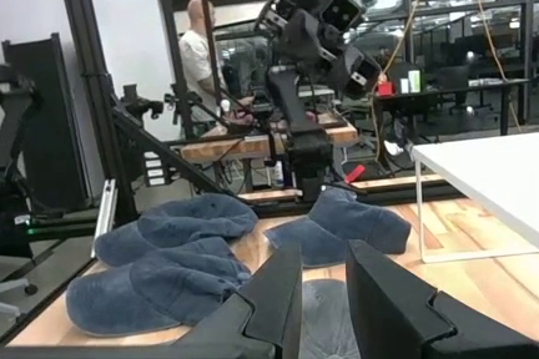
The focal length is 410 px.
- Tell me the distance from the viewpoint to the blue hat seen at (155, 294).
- 459 mm
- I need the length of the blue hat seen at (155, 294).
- 211 mm
